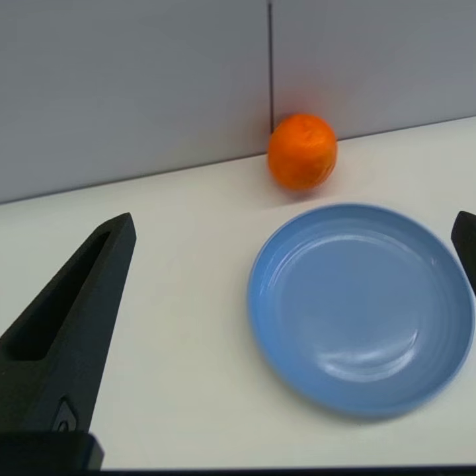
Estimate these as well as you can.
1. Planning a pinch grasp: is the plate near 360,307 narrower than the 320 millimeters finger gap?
yes
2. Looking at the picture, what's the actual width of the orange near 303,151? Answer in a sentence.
The orange near 303,151 is approximately 71 millimeters in width.
